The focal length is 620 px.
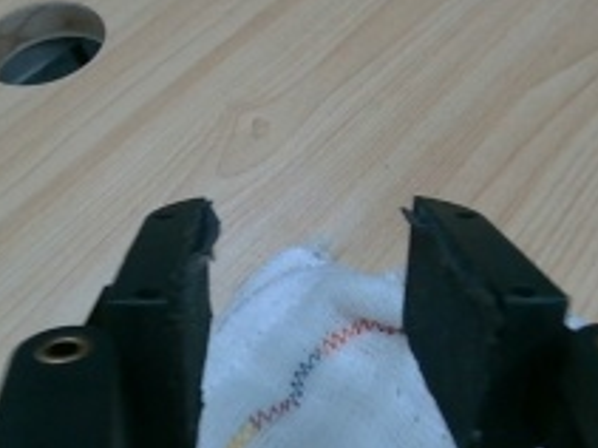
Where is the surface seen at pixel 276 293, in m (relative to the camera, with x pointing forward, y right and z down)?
(0.166, -0.006, 0.019)

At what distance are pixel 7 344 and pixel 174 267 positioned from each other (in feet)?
0.345

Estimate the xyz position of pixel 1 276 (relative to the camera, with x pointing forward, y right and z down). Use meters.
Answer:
(0.177, -0.088, 0.015)

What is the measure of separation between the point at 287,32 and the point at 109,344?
0.189 metres

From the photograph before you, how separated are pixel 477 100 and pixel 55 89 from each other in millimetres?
150

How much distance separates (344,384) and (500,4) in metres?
0.172

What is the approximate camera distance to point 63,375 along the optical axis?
2.65 inches

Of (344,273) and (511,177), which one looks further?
(511,177)

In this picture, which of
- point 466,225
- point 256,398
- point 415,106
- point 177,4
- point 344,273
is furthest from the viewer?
point 177,4

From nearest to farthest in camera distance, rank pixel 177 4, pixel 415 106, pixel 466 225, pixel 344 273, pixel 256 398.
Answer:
1. pixel 466 225
2. pixel 256 398
3. pixel 344 273
4. pixel 415 106
5. pixel 177 4

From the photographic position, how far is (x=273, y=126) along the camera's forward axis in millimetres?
212

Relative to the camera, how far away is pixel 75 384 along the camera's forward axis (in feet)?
0.216

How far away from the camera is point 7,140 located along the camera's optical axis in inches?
8.22

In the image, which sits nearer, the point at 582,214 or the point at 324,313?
the point at 324,313

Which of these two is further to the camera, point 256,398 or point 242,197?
point 242,197

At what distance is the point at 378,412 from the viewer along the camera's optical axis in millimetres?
147

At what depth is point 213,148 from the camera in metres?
0.205

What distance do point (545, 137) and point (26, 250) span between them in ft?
0.553

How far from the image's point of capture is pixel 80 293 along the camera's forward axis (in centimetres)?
17.3

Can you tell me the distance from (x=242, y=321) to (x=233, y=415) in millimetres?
27

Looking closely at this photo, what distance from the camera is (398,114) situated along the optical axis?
0.702 feet

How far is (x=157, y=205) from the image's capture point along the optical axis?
0.629 ft

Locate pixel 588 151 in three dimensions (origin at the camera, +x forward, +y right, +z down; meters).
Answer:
(0.203, 0.092, -0.023)
